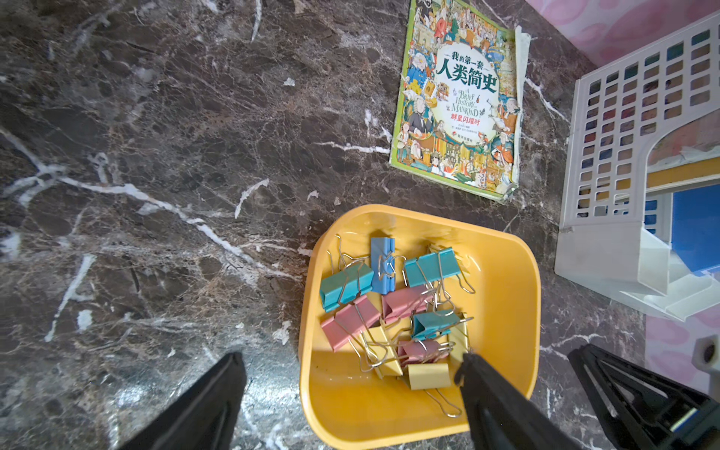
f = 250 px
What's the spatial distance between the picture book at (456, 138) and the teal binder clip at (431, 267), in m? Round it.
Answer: approx. 0.16 metres
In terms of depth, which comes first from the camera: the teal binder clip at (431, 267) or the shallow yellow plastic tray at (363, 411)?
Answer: the shallow yellow plastic tray
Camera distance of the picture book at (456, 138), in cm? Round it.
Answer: approx. 31 centimetres
